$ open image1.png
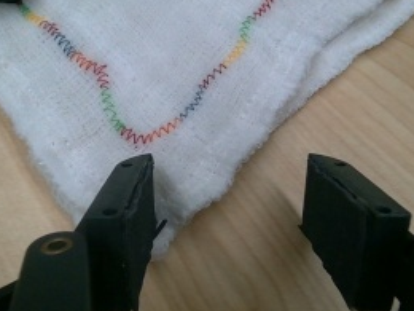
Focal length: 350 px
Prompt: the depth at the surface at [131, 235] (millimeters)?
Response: The camera is 71mm from the surface at [131, 235].

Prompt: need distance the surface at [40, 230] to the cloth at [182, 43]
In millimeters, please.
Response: Estimated: 80mm.

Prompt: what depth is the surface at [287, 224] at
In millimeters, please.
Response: Looks like 112mm.

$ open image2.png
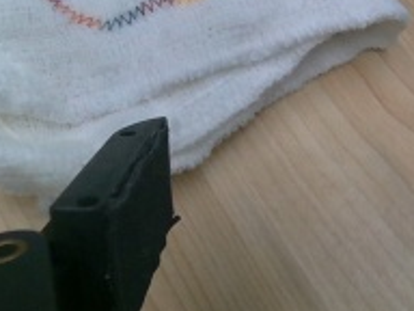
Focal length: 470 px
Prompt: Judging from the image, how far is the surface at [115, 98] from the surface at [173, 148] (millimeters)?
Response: 21mm

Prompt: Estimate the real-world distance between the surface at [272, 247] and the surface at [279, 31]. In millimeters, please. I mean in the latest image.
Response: Just about 66mm.

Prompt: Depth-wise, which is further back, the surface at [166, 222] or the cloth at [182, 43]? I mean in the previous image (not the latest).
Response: The cloth at [182, 43].

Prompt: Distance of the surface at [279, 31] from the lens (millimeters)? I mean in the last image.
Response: About 141mm.

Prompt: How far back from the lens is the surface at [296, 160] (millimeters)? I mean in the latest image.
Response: That's 152mm.

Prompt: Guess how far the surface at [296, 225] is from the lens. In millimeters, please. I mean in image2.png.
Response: Depth: 144mm.

